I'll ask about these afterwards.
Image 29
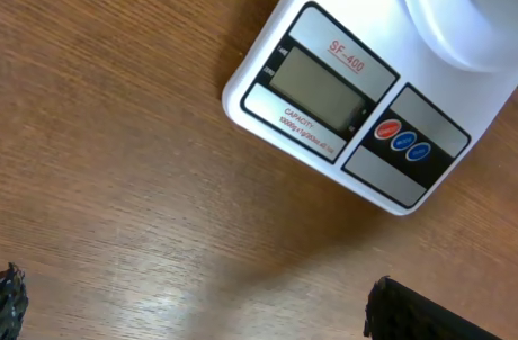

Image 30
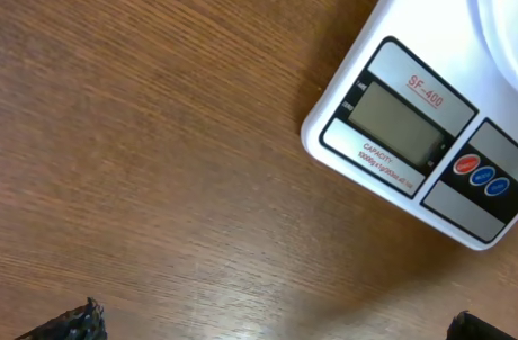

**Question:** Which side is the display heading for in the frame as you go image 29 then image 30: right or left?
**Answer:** Right.

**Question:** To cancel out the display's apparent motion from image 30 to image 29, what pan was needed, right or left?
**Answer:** Left.

